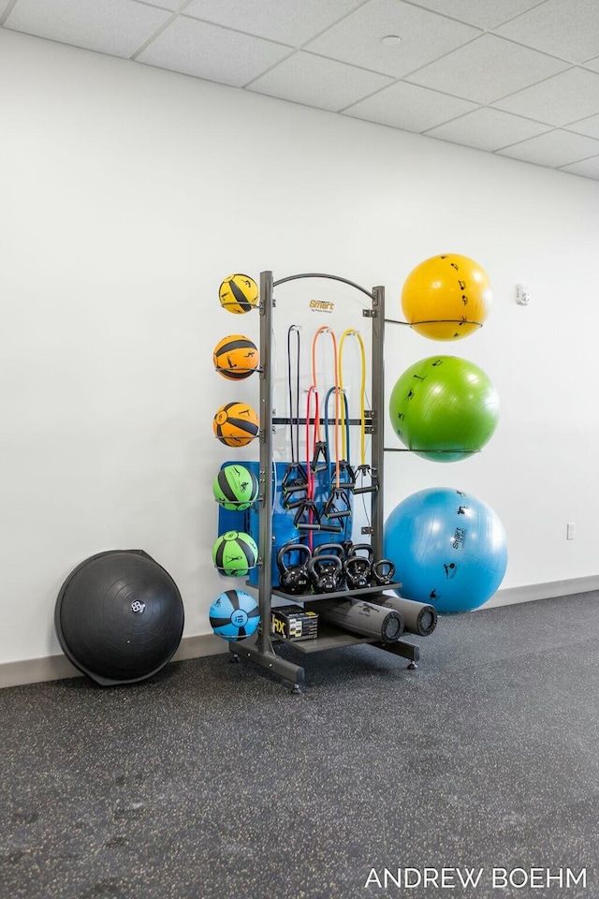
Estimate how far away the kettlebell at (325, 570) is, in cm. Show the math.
Edge pixels: (325, 553), (325, 593)
Real span ≈ 19.1 cm
Span in the image = 593 − 553 = 40 px
Focal length ≈ 750 px
Depth = focal length × real span / span in the image = 750 × 19.1 / 40 = 358.1 cm
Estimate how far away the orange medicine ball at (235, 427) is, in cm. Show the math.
Edge pixels: (212, 424), (258, 424)
Real span ≈ 21.4 cm
Span in the image = 258 − 212 = 46 px
Depth = focal length × real span / span in the image = 750 × 21.4 / 46 = 348.9 cm
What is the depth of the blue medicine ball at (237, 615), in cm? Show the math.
Edge pixels: (233, 589), (233, 641)
Real span ≈ 23.8 cm
Span in the image = 641 − 589 = 52 px
Depth = focal length × real span / span in the image = 750 × 23.8 / 52 = 343.3 cm
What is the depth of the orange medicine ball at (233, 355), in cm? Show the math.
Edge pixels: (212, 358), (259, 358)
Real span ≈ 21.2 cm
Span in the image = 259 − 212 = 47 px
Depth = focal length × real span / span in the image = 750 × 21.2 / 47 = 338.3 cm
